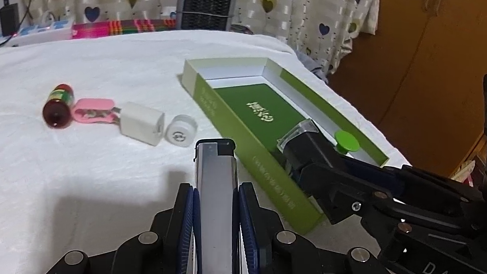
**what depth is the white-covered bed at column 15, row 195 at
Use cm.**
15.2 cm.

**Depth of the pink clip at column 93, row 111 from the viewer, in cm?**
23.2 cm.

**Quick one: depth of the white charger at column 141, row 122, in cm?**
21.7 cm.

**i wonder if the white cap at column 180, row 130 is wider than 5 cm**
No.

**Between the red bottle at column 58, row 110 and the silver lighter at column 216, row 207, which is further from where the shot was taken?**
The red bottle.

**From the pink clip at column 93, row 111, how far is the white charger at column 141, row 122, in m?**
0.063 m.

